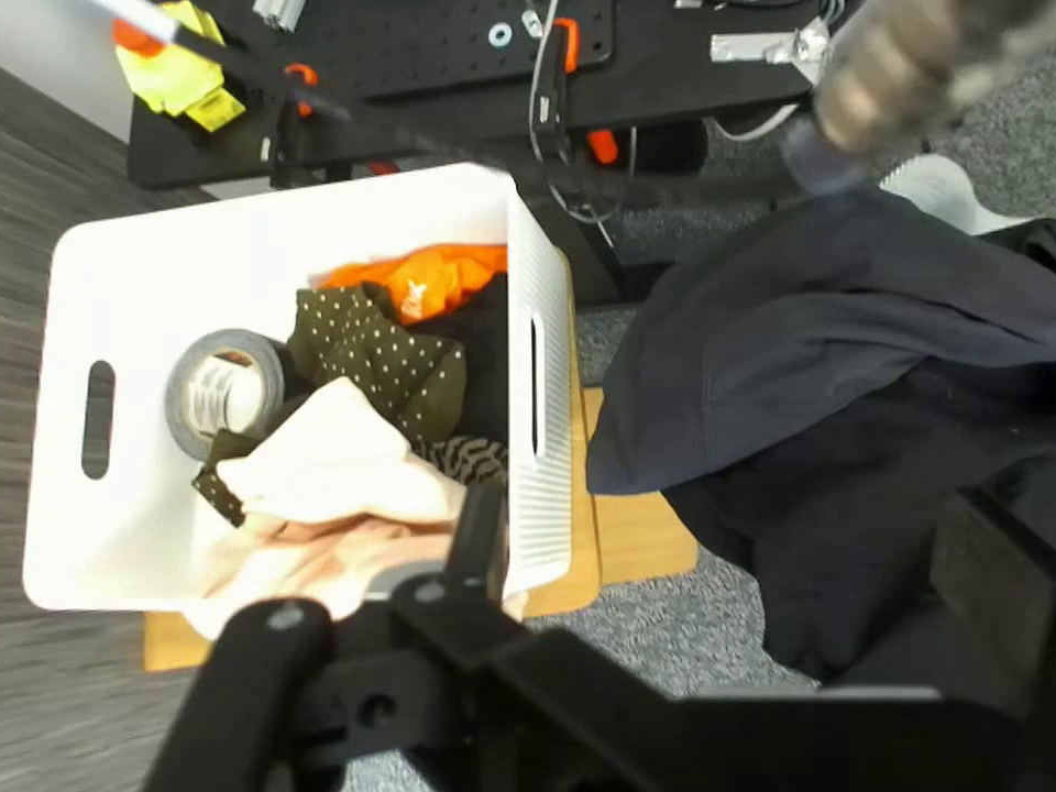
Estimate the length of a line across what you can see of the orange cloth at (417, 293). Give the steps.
Physical span ≈ 5.1 cm
Opposite edges: (409, 256), (424, 318)
Span in the image = √((424 − 409)² + (318 − 256)²) = 64 px
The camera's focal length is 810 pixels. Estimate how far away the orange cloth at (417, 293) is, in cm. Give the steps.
Distance = focal length × physical span ÷ span in the image = 810 × 5.1 ÷ 64 = 64.5 cm
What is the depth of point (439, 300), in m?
0.63
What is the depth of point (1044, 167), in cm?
126.8
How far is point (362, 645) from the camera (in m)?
0.11
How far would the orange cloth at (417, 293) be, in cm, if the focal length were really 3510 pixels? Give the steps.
Distance = focal length × physical span ÷ span in the image = 3510 × 5.1 ÷ 64 = 279.7 cm
